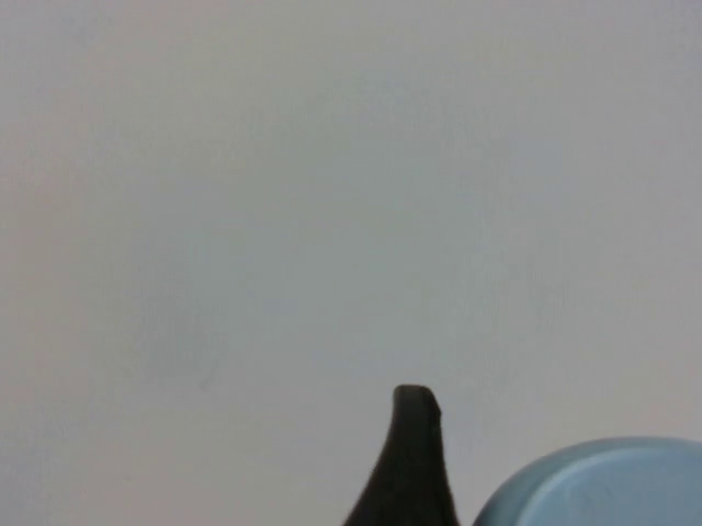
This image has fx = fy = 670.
What's the camera's distance to the point at (289, 456), in centimetres?
roughly 61.3 centimeters
Depth reading at the point at (434, 311), in centimetres?
roughly 59.5 centimeters
Report the point-to-point distance between the point at (541, 77) and the point at (434, 311). Give it in centimetres.
roughly 21.6 centimeters
How much distance separates the camera from the point at (541, 77), in centimetres?
roughly 54.7 centimeters
